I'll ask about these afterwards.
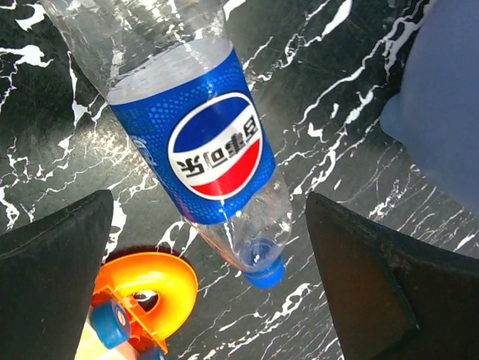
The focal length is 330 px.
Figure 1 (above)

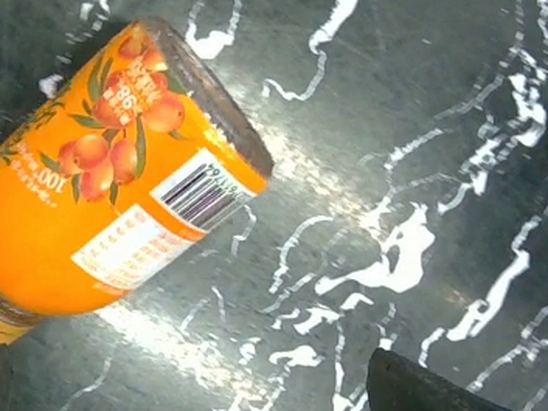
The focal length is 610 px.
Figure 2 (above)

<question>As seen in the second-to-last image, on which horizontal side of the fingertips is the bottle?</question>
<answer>left</answer>
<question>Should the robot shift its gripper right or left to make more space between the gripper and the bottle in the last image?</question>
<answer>right</answer>
